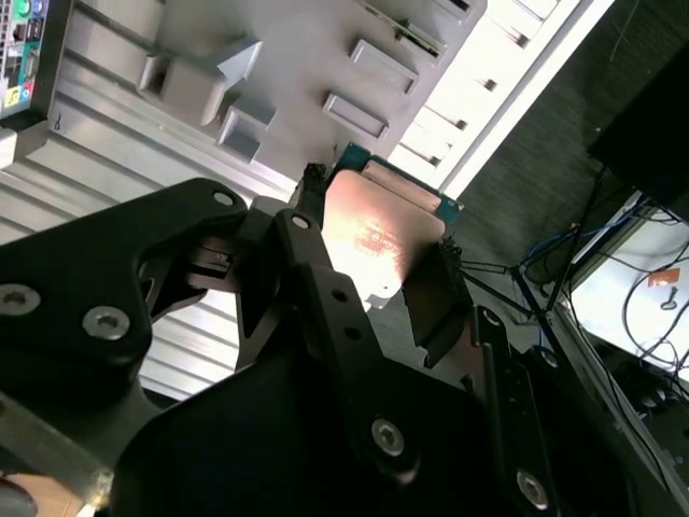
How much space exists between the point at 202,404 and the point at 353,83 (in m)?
0.34

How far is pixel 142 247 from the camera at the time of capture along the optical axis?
80mm

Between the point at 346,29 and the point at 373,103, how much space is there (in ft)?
0.20

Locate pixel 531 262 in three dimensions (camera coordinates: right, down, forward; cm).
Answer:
(58.3, 1.8, 131.6)

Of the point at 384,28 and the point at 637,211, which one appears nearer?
the point at 384,28

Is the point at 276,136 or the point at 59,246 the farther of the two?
the point at 276,136

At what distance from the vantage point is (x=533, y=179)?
1314 millimetres

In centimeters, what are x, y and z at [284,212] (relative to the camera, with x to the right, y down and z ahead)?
(-1.5, -1.1, 10.9)

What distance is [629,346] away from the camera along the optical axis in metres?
1.50

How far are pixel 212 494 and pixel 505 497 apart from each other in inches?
1.67

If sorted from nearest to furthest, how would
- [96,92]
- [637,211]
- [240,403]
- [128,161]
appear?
[240,403] < [96,92] < [128,161] < [637,211]

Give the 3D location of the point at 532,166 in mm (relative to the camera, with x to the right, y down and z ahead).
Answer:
(575, -273, 1290)

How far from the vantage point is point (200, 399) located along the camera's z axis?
62 millimetres

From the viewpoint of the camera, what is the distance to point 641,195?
1.05 m

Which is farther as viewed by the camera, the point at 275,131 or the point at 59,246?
the point at 275,131

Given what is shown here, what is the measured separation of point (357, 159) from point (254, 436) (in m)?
0.09

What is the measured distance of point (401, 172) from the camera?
137 millimetres

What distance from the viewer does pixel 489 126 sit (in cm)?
38.4

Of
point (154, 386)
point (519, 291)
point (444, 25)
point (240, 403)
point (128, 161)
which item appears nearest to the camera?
point (240, 403)

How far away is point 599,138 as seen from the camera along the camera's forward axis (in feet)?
4.02

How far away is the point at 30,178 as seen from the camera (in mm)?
417

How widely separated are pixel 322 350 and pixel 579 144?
1.41 m

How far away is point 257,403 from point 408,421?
0.077ft
